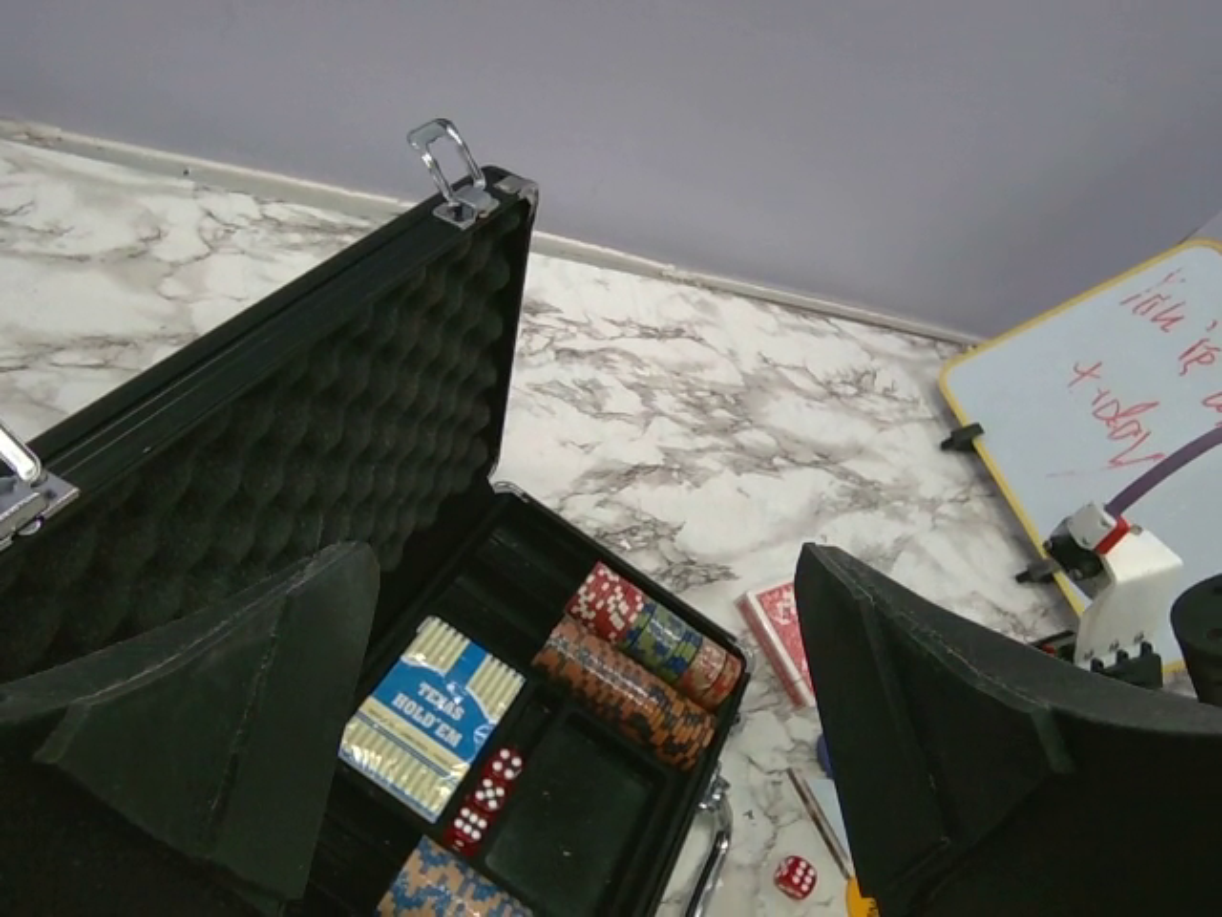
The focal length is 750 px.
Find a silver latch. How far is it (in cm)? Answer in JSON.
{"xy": [468, 201], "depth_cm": 30.1}
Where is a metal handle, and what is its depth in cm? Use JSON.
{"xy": [715, 803], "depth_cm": 43.0}
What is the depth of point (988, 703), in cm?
7.3
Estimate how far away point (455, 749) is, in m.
0.392
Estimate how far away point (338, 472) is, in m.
0.324
